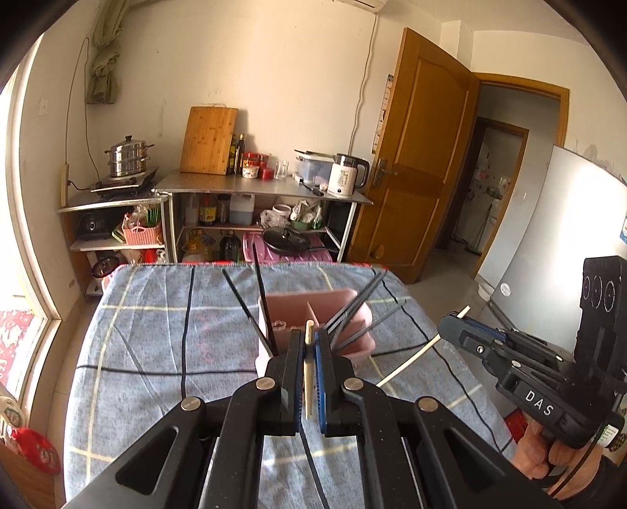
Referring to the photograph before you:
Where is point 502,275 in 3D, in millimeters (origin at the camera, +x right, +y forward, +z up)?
(2153, 2127, -190)

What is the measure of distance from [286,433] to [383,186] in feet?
5.067

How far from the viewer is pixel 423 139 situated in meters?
1.344

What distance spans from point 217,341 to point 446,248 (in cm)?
347.4

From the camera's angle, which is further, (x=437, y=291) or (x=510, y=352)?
(x=437, y=291)

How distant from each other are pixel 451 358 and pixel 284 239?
1.146 meters

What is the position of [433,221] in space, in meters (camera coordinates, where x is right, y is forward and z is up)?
(0.950, 1.747, 0.273)

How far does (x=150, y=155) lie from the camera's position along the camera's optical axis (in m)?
1.207

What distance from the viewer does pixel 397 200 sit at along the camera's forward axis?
1536 mm

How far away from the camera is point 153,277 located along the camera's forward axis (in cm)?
46.8

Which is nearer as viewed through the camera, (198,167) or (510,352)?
(510,352)

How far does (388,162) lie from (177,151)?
1.335 m

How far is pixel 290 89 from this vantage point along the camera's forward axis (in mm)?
1293

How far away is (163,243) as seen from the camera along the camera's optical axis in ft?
3.628

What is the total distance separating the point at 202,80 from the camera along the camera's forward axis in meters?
1.092

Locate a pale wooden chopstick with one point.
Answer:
(308, 376)

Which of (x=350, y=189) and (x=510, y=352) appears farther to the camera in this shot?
(x=350, y=189)

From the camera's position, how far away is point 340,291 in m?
0.352
